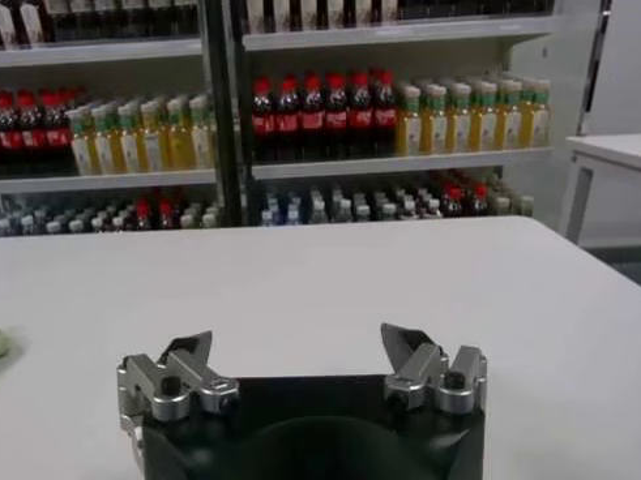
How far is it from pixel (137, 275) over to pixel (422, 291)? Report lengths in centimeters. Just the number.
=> 30.1
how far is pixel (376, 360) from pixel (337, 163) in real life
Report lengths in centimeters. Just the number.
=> 100.3
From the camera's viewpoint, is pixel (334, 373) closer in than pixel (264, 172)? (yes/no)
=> Yes
